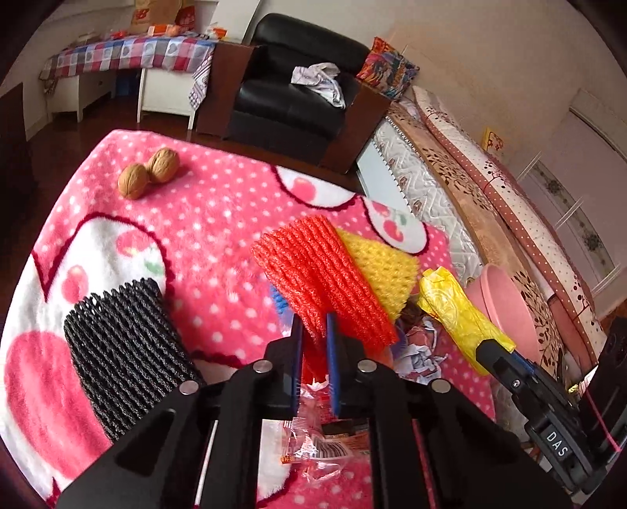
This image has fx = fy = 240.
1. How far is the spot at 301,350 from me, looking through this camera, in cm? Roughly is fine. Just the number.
9
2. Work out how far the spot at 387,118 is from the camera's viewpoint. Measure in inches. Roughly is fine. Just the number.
41
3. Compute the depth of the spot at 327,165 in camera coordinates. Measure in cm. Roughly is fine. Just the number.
128
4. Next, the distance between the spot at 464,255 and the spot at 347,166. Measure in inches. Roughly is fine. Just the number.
36
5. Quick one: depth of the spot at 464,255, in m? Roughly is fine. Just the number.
0.60
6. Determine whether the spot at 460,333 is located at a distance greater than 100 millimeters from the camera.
yes
